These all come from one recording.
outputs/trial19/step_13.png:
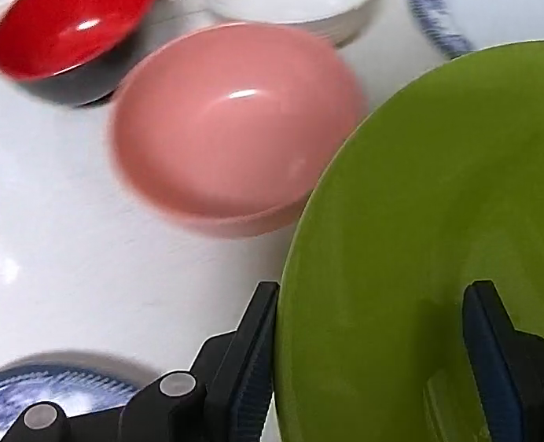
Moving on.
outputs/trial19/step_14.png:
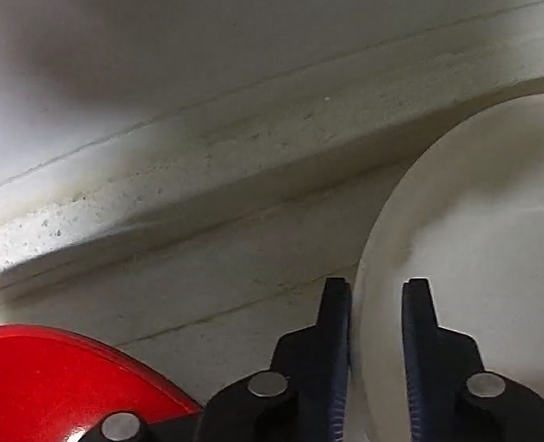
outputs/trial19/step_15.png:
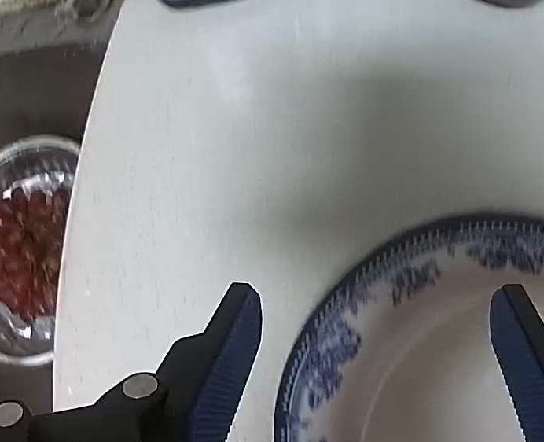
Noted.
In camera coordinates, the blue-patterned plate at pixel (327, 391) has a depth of 8.7 inches.
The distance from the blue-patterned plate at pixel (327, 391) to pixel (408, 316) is 2.2 inches.
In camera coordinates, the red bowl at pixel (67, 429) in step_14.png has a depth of 5.4 inches.
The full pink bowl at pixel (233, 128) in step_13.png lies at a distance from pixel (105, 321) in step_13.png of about 5.0 inches.
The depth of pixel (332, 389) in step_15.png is 8.7 inches.
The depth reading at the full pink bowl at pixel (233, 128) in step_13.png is 10.7 inches.
